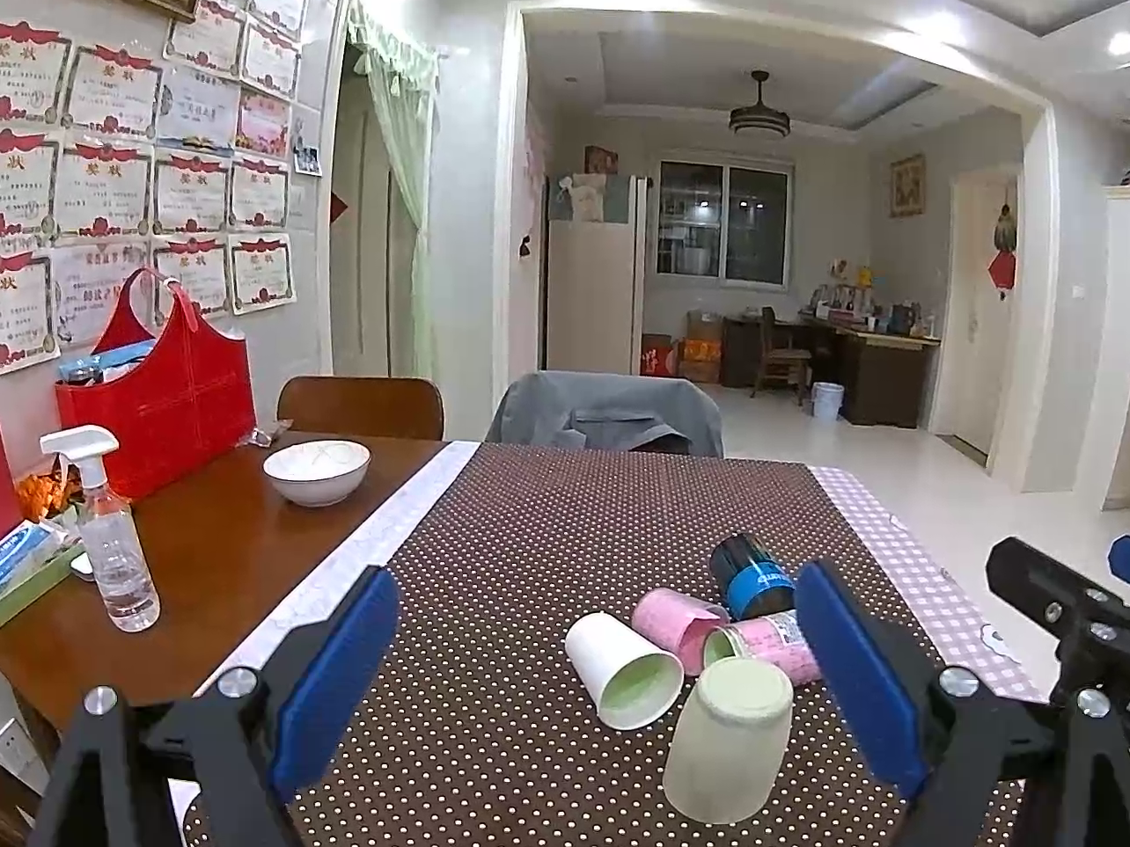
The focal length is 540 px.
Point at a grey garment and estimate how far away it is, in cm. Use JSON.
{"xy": [553, 407], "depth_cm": 121.0}
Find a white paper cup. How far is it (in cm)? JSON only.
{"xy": [635, 697], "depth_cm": 39.0}
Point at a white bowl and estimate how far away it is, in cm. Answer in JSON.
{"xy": [298, 483], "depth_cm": 66.8}
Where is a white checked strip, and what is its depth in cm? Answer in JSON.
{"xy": [943, 609], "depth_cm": 49.4}
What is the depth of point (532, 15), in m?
2.17
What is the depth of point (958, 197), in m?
3.20
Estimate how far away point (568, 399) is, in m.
1.22
